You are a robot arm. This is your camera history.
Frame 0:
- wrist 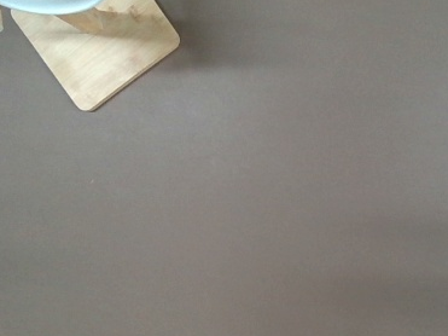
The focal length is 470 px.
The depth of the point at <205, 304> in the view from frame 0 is 0.632 metres.
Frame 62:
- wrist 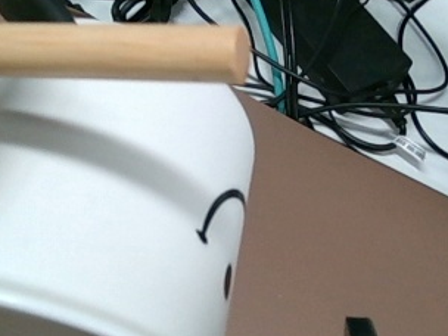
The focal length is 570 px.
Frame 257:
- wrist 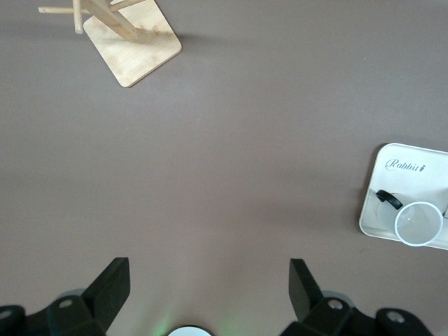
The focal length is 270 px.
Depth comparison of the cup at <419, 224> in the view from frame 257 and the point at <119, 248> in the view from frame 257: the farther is the point at <119, 248> in the view from frame 257.
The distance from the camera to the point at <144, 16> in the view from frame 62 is 0.536 metres.
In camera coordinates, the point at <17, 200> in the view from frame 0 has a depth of 0.667 metres.
